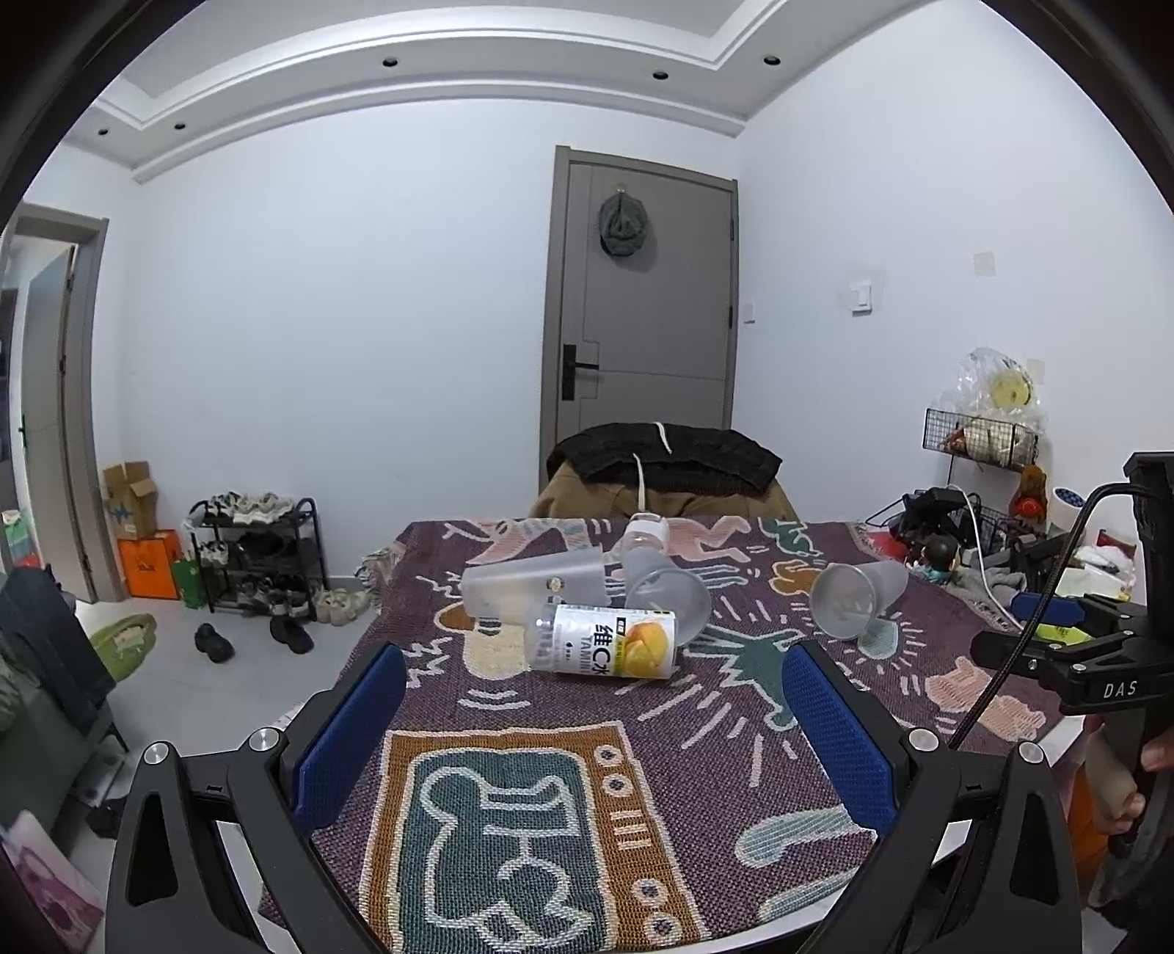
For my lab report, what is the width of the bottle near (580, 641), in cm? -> 6.0 centimeters.
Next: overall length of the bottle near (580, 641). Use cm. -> 12.8 centimeters.
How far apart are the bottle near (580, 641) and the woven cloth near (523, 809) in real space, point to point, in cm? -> 15.4 centimeters.
